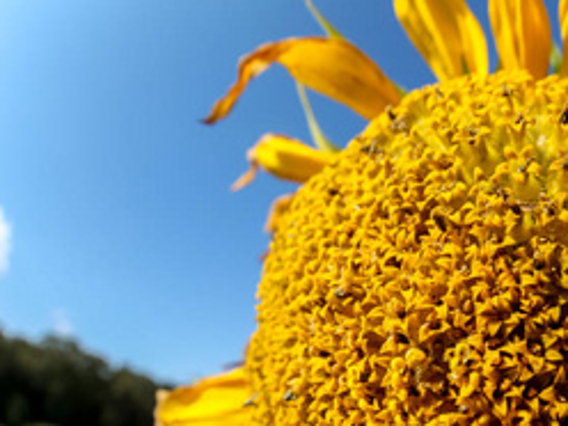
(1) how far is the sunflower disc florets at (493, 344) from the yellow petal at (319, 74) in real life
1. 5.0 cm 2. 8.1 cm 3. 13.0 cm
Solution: 3
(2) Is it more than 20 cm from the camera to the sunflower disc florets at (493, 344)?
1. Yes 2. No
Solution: 1
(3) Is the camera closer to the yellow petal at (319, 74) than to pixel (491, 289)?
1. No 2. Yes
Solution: 1
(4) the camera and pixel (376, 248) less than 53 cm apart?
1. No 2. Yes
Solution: 2
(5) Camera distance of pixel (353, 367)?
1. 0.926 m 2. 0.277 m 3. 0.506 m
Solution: 2
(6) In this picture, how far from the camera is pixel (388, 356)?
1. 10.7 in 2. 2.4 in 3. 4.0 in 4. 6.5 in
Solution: 1
